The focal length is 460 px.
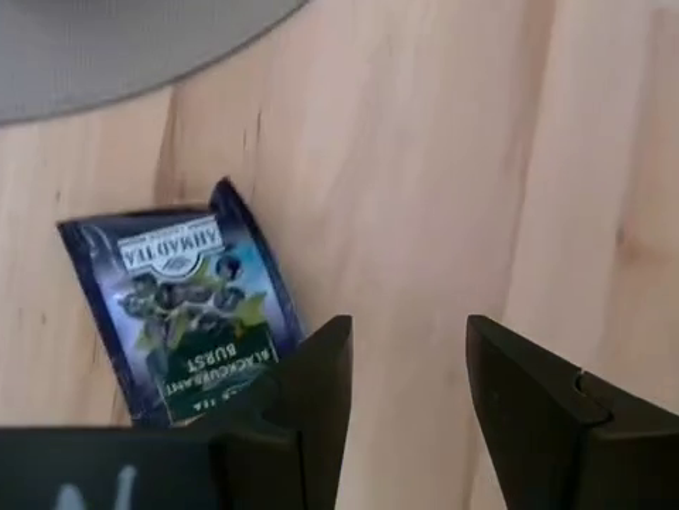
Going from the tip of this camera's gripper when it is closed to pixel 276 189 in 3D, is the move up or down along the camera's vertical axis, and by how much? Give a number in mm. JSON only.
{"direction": "up", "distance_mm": 44}

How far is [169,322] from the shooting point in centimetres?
15.9

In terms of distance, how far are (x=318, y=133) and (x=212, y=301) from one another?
0.072 meters

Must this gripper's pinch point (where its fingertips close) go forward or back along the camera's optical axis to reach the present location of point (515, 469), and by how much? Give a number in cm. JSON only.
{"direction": "back", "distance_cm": 3.2}

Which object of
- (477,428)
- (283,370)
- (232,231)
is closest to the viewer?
(283,370)

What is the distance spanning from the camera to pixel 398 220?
177mm

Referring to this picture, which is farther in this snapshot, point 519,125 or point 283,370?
point 519,125

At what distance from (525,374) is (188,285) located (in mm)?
119

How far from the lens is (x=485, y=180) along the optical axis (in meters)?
0.181

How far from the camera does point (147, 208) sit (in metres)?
0.158

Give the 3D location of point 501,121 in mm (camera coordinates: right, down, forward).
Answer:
(66, -54, 182)

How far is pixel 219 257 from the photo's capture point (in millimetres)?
159

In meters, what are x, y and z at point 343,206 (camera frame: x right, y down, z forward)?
(0.002, -0.018, 0.174)

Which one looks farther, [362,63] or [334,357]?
[362,63]

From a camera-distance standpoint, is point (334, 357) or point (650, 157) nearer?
point (334, 357)

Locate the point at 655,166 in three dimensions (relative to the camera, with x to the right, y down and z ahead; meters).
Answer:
(0.139, -0.039, 0.192)

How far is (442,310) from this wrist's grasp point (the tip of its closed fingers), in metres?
0.074

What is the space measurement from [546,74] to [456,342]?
0.117 metres

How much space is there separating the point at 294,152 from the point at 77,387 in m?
0.112

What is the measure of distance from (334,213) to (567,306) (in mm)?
106

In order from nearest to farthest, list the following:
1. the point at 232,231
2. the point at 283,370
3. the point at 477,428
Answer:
the point at 283,370 < the point at 232,231 < the point at 477,428

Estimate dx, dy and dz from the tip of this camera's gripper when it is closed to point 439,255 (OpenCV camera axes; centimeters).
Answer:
(2.2, -2.0, 7.0)

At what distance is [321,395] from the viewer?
0.230 feet

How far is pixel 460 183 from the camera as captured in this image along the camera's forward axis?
7.07 inches

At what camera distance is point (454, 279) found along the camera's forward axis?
18.0 centimetres

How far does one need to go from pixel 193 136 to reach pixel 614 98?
17.3 cm

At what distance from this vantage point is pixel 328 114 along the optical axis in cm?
17.3
